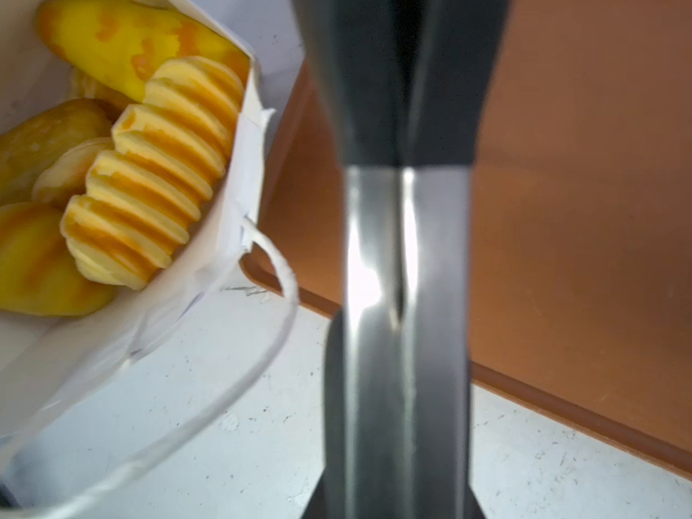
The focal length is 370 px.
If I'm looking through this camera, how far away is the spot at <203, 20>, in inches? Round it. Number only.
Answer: 10
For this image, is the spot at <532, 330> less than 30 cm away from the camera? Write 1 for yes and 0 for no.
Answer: 1
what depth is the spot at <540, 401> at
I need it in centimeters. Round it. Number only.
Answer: 20
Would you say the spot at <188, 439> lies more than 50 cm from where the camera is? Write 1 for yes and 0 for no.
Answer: 0
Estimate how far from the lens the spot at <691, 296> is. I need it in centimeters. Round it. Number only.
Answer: 17
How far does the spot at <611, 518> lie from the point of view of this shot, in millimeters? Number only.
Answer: 176
